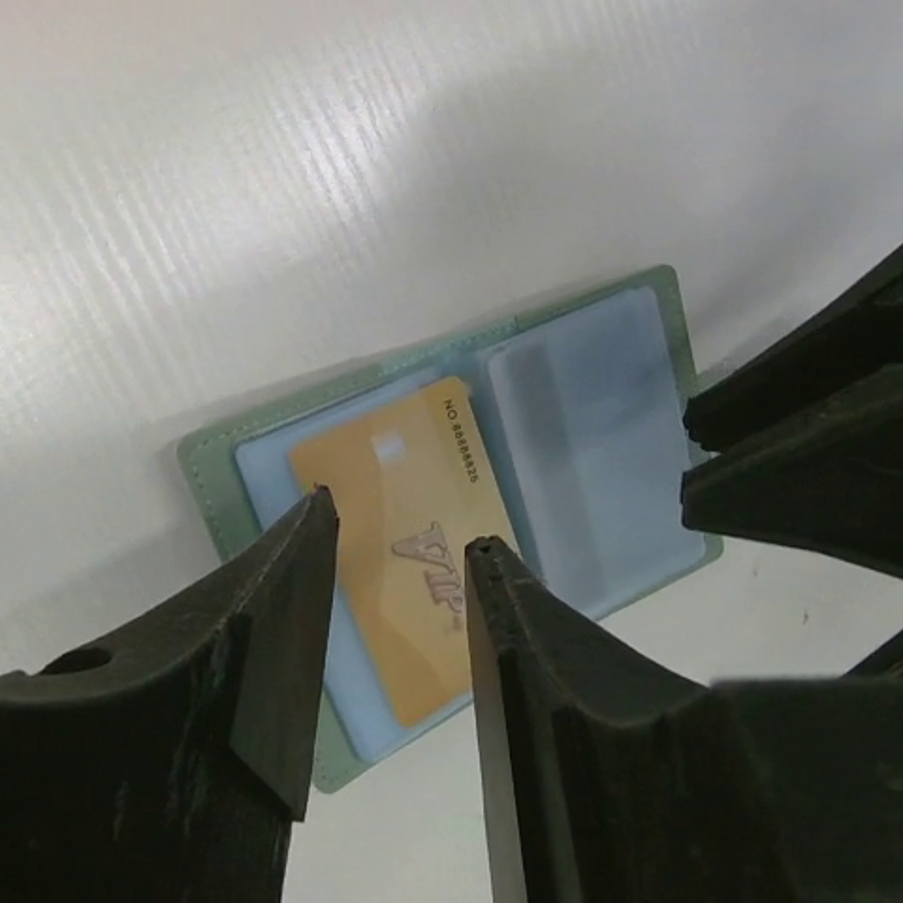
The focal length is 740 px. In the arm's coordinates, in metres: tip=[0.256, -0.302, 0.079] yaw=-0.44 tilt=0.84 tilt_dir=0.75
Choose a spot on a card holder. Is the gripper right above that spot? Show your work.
Card holder: pixel (580, 384)
Spot straight below the gripper: (334, 513)
Offset right in the picture ≈ 0.077 m
Offset up in the picture ≈ 0.033 m
Picture right, in the arm's axes = (cos(yaw), sin(yaw)) = (cos(-0.44), sin(-0.44)) = (0.905, -0.426)
Picture up, in the arm's axes = (-sin(yaw), cos(yaw)) = (0.426, 0.905)
Move = offset right * picture right + offset up * picture up = 0.077 * (0.905, -0.426) + 0.033 * (0.426, 0.905) = (0.084, -0.003) m
Goal = tip + move = (0.256, -0.302) + (0.084, -0.003) = (0.340, -0.305) m
Length of the move = sqrt(0.084^2 + (-0.003)^2) = 0.084 m
Lined up (within 0.02 m)? 0.084 >= 0.02, so no
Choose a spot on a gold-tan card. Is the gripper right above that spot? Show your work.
Gold-tan card: pixel (405, 469)
Spot straight below the gripper: (334, 513)
Offset right in the picture ≈ 0.020 m
Offset up in the picture ≈ 0.011 m
Picture right, in the arm's axes = (cos(yaw), sin(yaw)) = (cos(-0.44), sin(-0.44)) = (0.905, -0.426)
Picture up, in the arm's axes = (-sin(yaw), cos(yaw)) = (0.426, 0.905)
Move = offset right * picture right + offset up * picture up = 0.020 * (0.905, -0.426) + 0.011 * (0.426, 0.905) = (0.023, 0.001) m
Goal = tip + move = (0.256, -0.302) + (0.023, 0.001) = (0.279, -0.301) m
Length of the move = sqrt(0.023^2 + 0.001^2) = 0.023 m
Lined up (within 0.02 m)? 0.023 >= 0.02, so no
